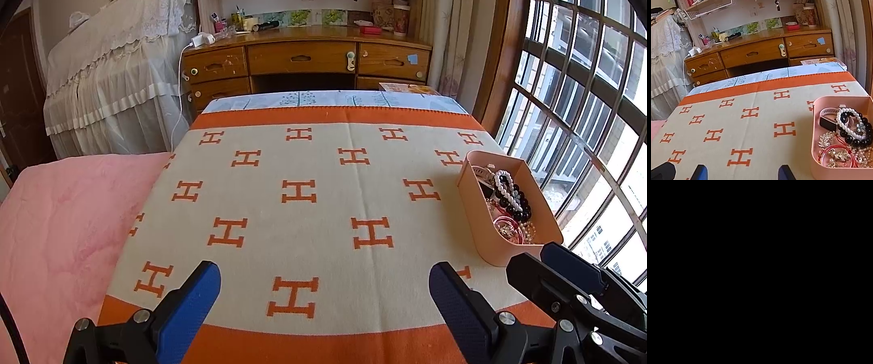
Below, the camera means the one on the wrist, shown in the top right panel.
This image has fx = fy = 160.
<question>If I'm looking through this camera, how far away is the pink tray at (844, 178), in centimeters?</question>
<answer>17.7 cm.</answer>
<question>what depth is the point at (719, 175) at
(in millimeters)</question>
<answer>255 mm.</answer>
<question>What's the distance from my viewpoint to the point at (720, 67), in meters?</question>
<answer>1.257 m.</answer>
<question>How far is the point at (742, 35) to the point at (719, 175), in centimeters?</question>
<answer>152.3 cm.</answer>
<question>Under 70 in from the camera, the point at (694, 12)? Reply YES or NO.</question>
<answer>YES.</answer>
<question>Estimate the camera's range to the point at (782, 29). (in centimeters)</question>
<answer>128.1 cm.</answer>
